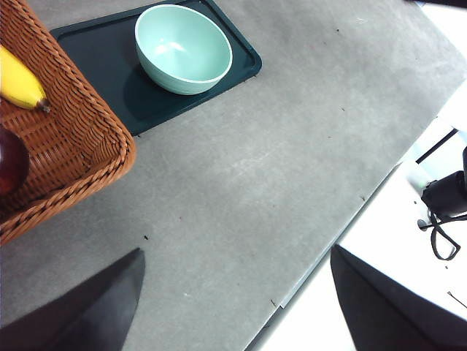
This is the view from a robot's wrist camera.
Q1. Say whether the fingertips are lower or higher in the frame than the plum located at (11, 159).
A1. lower

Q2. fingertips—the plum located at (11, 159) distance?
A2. around 24.7 centimeters

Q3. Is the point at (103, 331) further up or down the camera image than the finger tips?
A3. down

